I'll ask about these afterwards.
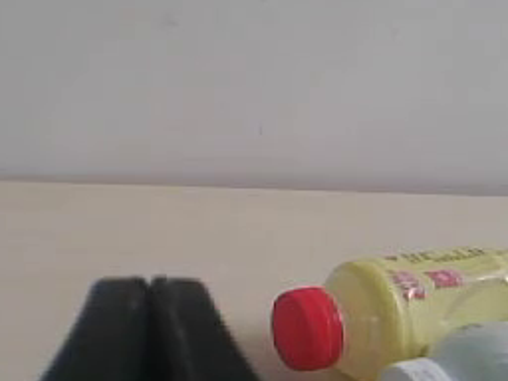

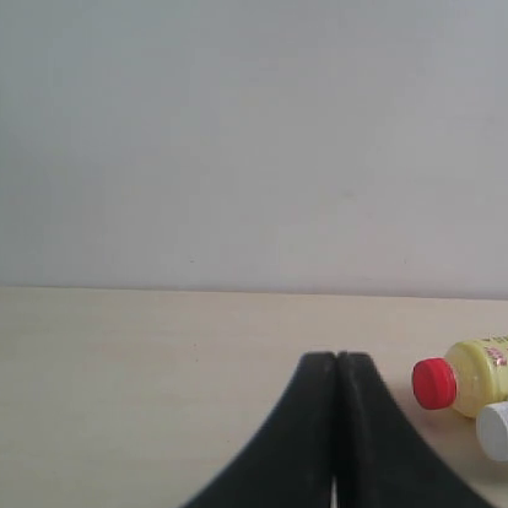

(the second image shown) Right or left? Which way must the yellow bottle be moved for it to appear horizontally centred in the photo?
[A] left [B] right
A
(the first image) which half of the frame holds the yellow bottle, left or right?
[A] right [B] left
A
